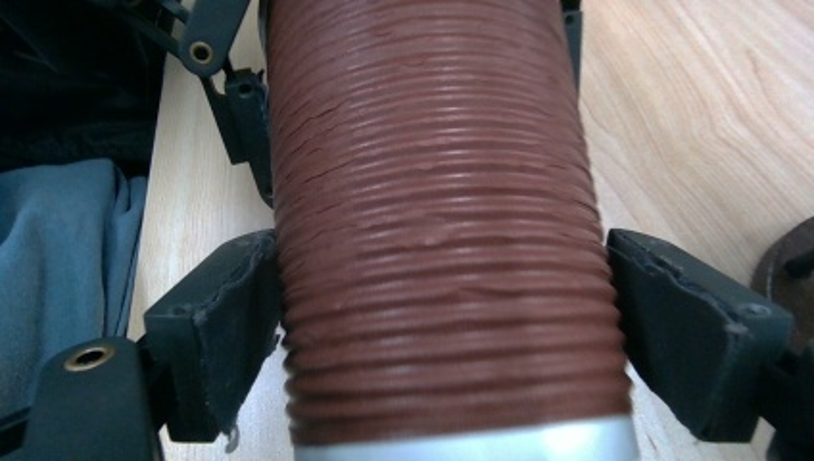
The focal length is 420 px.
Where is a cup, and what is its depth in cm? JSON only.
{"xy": [442, 193], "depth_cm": 5.9}
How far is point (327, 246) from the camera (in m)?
0.075
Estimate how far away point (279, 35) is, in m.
0.090
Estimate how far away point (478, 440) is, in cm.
6.2
